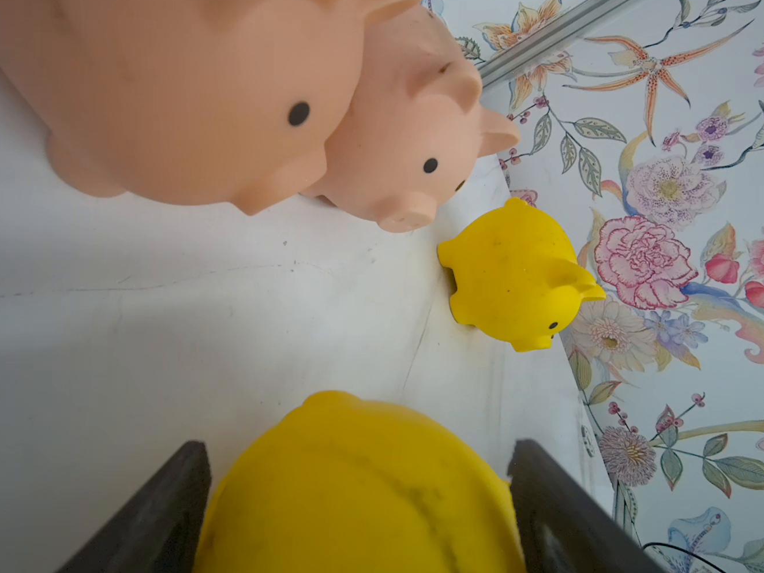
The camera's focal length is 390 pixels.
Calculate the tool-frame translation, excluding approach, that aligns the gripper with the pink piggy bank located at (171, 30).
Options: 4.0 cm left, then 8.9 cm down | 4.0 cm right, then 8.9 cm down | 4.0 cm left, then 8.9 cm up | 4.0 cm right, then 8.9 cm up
4.0 cm left, then 8.9 cm up
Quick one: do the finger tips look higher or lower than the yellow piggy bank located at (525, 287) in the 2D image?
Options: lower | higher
lower
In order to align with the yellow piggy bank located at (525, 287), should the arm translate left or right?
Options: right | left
right
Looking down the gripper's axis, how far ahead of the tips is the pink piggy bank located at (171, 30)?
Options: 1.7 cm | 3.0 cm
3.0 cm
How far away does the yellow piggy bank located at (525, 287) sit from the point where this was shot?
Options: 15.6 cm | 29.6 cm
29.6 cm
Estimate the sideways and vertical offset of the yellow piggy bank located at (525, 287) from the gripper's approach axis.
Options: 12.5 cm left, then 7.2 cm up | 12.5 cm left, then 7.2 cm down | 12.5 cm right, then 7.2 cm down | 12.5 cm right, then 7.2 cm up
12.5 cm right, then 7.2 cm down
